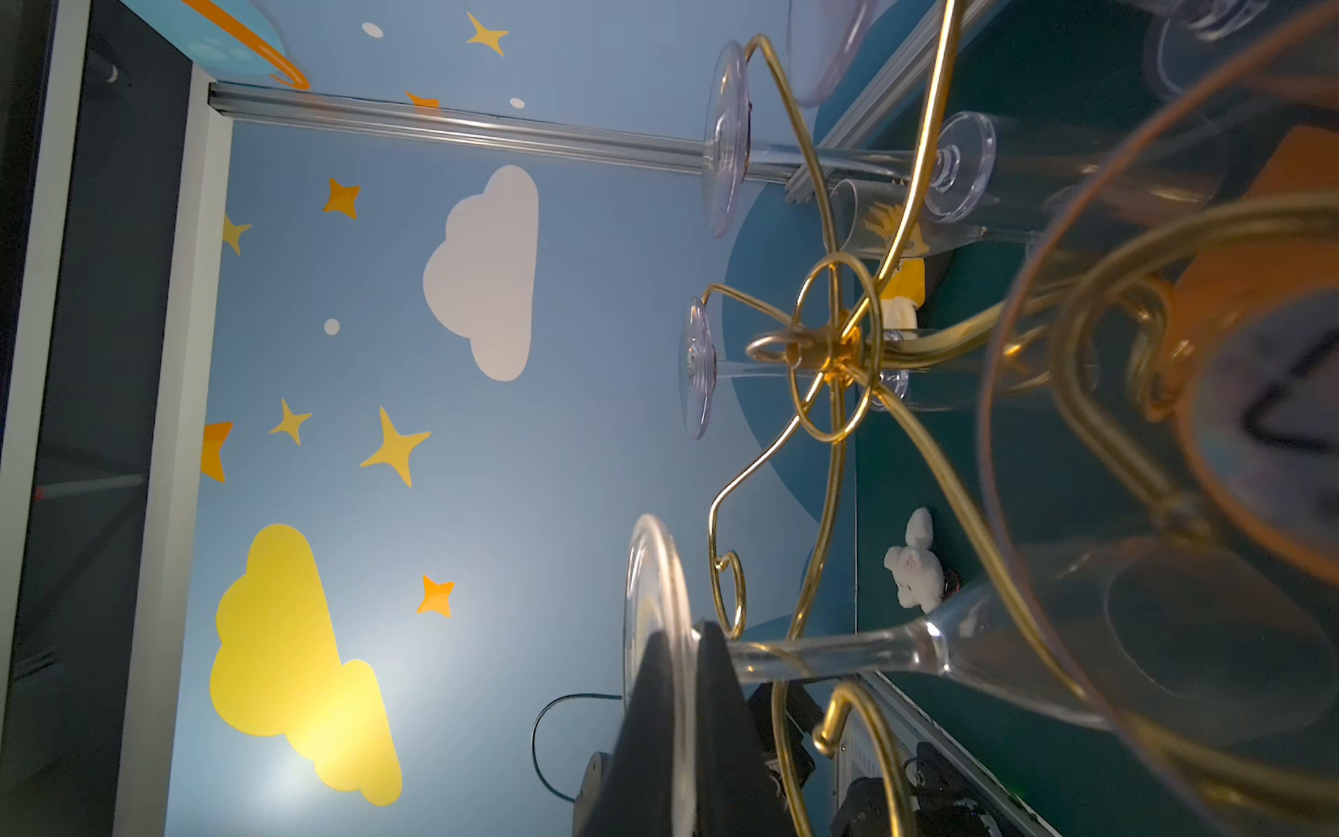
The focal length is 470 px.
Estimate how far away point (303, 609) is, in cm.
65.6
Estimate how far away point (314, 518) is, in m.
0.67
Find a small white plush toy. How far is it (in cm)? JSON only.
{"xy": [913, 565], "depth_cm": 52.4}
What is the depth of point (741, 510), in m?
0.76
